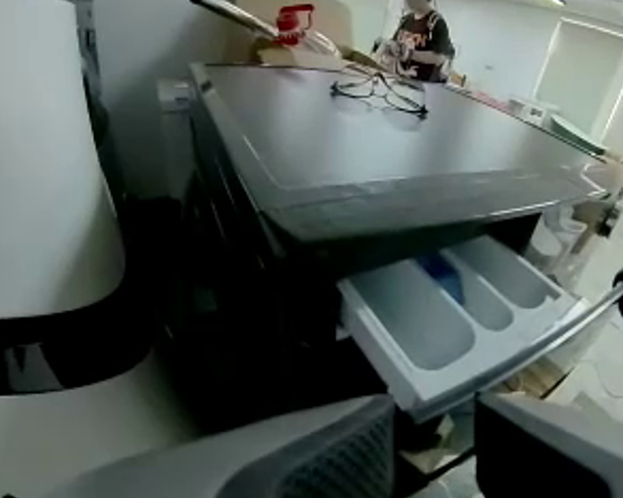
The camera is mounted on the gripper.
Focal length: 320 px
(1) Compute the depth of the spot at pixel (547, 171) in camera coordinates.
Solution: The spot at pixel (547, 171) sits about 28.9 centimeters away.
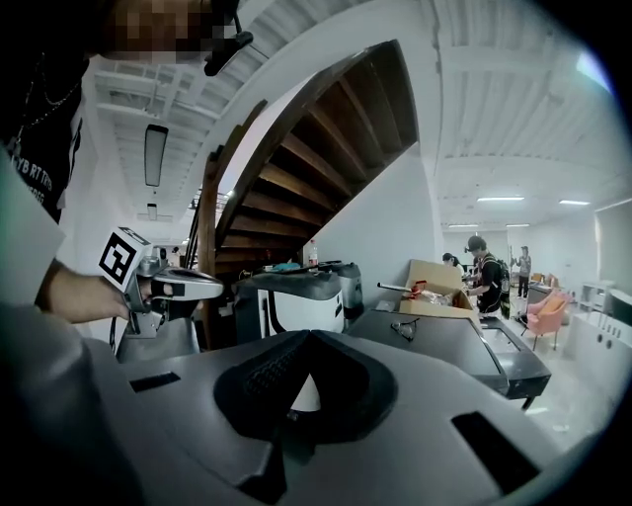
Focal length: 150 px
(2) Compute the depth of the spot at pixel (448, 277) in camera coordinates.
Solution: The spot at pixel (448, 277) sits about 123.8 centimeters away.
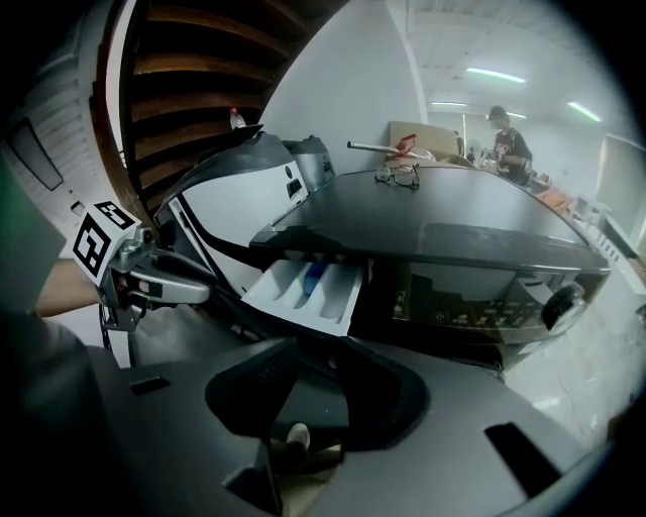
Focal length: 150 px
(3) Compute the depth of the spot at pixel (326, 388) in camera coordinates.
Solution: The spot at pixel (326, 388) sits about 69.2 centimeters away.
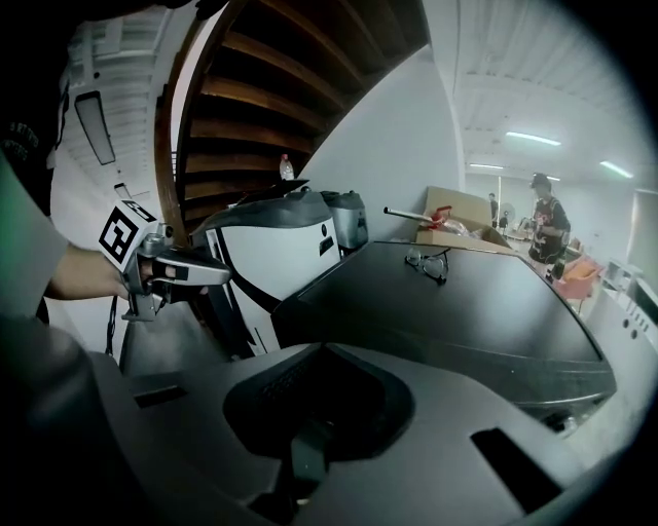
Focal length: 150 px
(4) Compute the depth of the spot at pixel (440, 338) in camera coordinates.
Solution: The spot at pixel (440, 338) sits about 16.7 centimeters away.
